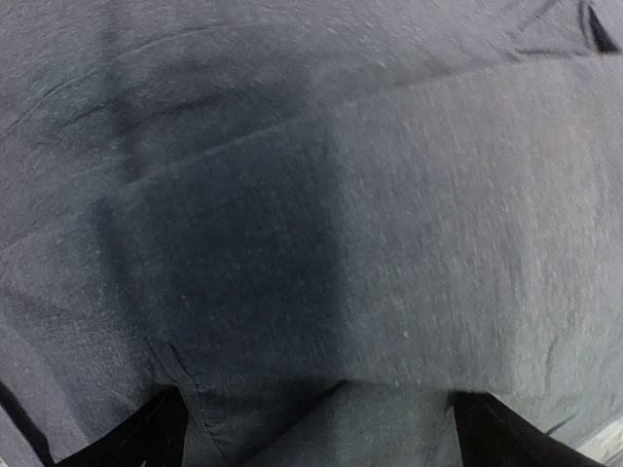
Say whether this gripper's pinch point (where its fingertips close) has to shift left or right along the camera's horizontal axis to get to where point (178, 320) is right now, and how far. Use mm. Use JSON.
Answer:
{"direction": "left", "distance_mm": 41}

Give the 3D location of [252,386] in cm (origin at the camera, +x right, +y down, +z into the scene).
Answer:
(-2.0, 4.5, 9.2)

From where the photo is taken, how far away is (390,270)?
89 millimetres

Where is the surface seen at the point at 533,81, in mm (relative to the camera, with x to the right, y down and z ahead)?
(65, -48, 77)

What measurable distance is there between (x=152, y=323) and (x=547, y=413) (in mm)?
150

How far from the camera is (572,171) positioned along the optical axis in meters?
0.08

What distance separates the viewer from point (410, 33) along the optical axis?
7.7cm

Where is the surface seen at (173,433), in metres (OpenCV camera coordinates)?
(-0.044, 0.059, 0.082)

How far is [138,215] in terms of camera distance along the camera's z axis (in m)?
0.08

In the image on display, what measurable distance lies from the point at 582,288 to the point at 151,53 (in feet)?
0.51

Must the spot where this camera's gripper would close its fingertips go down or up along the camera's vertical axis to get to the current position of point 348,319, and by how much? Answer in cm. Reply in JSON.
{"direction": "up", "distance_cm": 3.1}

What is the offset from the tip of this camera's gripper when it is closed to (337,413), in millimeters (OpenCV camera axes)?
(5, 2, 2)

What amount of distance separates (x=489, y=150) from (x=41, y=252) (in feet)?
0.47

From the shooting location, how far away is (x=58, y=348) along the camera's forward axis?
88 millimetres

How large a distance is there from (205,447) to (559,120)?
0.529 ft

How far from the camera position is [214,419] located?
9.4 centimetres

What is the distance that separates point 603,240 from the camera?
85mm

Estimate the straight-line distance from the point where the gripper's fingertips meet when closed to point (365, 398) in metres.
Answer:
0.01

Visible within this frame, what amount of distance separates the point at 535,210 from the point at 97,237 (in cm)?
13.2

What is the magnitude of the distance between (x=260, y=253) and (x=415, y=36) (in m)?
0.07

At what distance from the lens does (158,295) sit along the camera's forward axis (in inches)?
3.35

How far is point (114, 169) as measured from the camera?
0.258 feet
